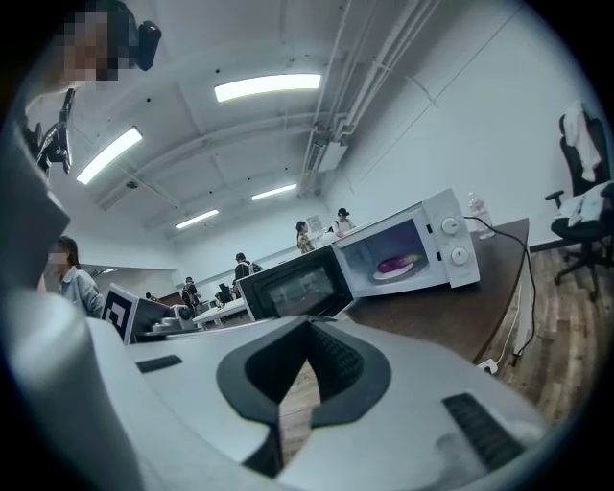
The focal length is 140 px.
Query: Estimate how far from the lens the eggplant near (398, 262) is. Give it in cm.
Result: About 46.1 centimetres.
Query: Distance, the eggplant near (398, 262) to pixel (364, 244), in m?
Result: It comes to 0.239 metres.
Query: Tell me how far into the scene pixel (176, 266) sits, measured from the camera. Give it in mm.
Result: Maybe 3531 millimetres.
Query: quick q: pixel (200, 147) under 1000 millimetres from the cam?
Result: No
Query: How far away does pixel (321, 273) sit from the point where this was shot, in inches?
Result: About 19.5 inches.
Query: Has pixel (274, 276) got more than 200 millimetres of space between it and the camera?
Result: Yes
